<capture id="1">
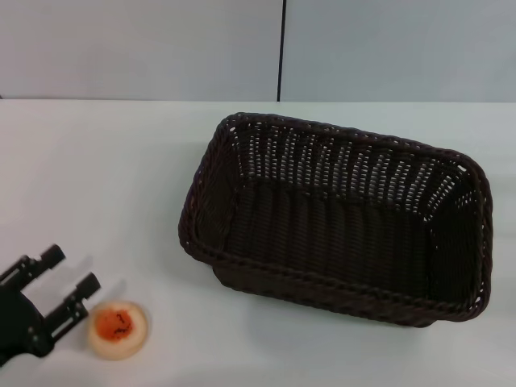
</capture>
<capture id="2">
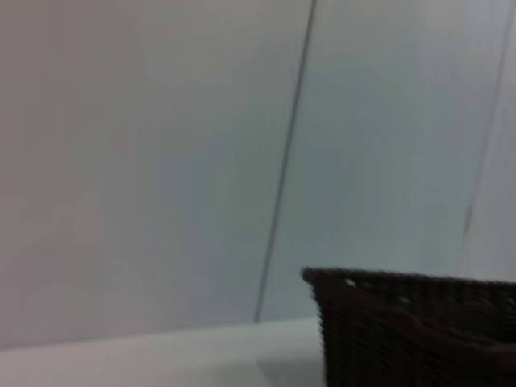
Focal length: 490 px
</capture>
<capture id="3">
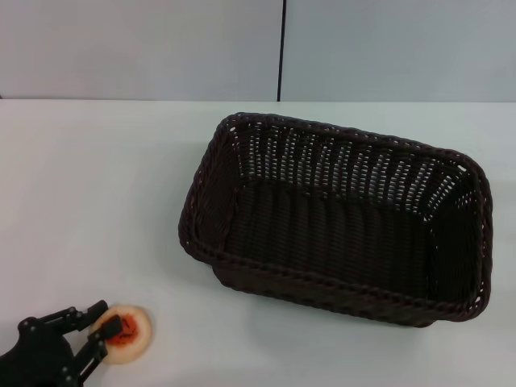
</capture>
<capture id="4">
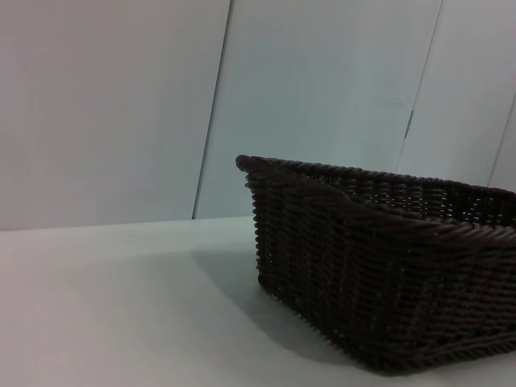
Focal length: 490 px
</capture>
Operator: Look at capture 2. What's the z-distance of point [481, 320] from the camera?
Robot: The depth is 48.3cm.
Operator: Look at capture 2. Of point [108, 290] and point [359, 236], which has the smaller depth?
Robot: The closer one is point [108, 290].
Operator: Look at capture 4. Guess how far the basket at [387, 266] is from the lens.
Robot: It's about 30.3cm away.
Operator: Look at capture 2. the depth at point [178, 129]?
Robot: I'd estimate 44.5cm.
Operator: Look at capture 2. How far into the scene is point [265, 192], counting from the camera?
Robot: Looks like 51.3cm.
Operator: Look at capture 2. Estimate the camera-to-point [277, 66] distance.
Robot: Somewhere near 47.4cm.
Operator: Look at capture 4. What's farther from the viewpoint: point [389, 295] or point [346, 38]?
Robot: point [346, 38]
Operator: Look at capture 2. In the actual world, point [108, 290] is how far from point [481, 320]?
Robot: Somewhere around 35.7cm.
